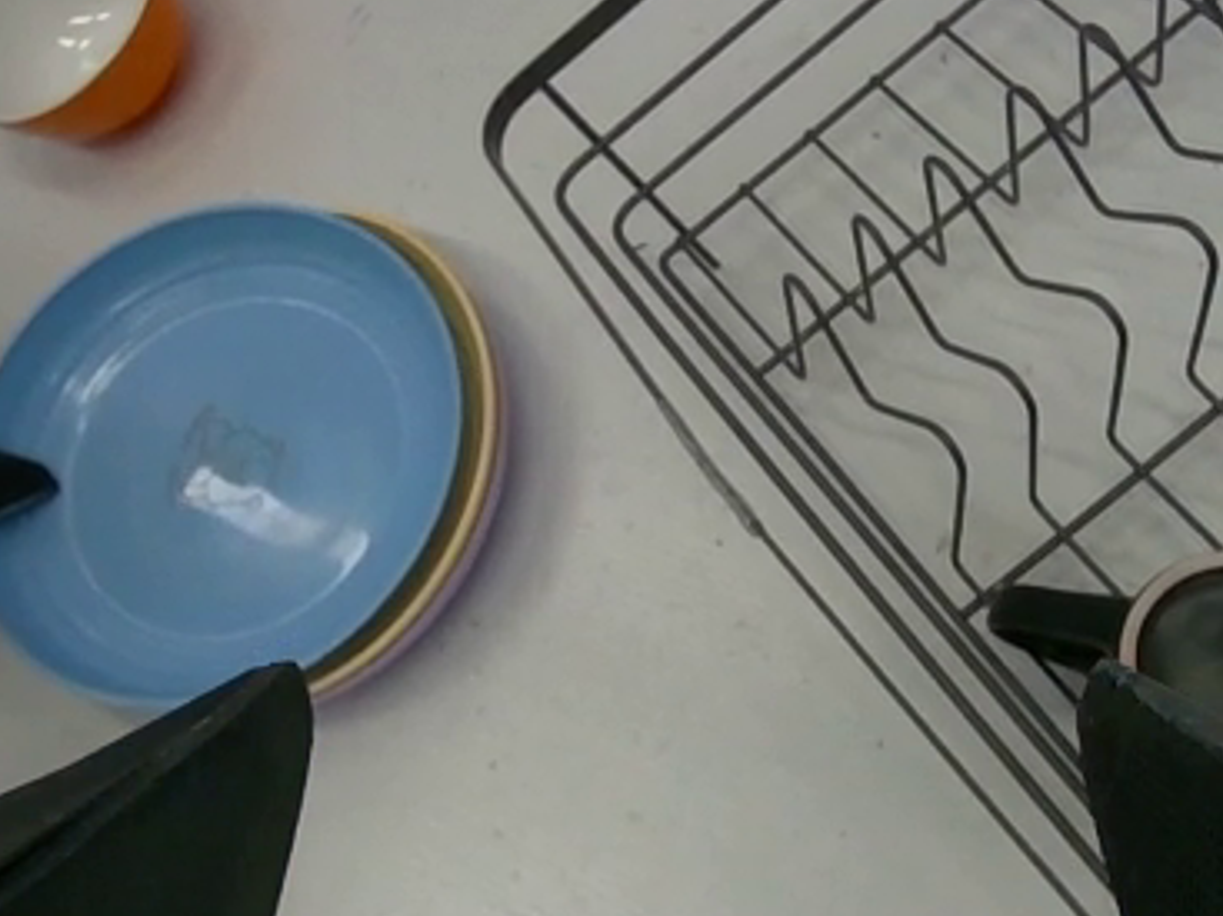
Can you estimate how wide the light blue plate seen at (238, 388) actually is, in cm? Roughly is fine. Probably around 20 centimetres.
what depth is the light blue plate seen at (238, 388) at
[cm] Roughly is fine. 52 centimetres.
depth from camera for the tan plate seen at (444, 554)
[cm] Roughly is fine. The tan plate seen at (444, 554) sits about 45 centimetres away.
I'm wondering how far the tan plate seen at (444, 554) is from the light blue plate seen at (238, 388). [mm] Around 131 millimetres.
